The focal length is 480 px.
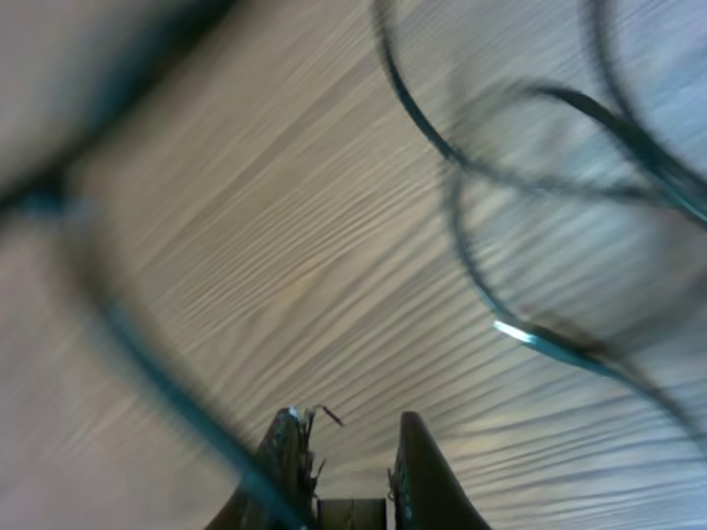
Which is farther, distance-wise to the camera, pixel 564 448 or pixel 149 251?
pixel 149 251

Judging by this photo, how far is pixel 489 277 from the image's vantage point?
0.247m

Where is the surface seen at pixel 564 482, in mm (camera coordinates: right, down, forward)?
(106, 109, 235)

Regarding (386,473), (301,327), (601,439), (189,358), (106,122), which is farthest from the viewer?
(106,122)

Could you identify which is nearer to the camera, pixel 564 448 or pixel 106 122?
pixel 564 448

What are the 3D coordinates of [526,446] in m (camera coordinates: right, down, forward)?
(0.090, 0.094, 0.245)

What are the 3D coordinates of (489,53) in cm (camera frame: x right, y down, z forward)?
(6.8, -10.6, 23.6)

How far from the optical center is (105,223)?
17.70 inches

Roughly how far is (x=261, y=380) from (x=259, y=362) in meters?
0.013

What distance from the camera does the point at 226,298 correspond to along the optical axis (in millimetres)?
364

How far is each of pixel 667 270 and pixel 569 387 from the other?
7.1 centimetres

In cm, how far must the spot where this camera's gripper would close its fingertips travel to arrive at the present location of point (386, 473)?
22.3

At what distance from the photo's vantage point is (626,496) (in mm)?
219

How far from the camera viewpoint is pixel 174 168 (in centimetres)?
38.5

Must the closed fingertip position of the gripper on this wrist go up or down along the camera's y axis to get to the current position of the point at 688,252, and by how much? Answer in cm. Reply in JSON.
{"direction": "up", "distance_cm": 4.0}

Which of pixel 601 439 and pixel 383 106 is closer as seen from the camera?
pixel 601 439

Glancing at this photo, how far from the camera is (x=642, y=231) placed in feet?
0.676

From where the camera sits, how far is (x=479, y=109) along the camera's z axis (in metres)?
0.242

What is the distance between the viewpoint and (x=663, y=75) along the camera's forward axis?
19.6 centimetres

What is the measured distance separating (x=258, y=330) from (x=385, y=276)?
11.6 cm

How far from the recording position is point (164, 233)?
400 millimetres

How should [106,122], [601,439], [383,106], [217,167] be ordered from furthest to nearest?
1. [106,122]
2. [217,167]
3. [383,106]
4. [601,439]

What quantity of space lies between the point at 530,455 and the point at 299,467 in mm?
211

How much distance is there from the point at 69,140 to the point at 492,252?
43.1cm

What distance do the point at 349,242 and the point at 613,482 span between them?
0.187 meters

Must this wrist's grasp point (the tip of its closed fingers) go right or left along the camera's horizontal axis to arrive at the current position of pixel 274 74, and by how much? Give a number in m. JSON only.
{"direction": "left", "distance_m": 0.055}

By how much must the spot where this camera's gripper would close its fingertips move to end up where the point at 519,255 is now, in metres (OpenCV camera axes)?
(0.081, -0.039, 0.143)
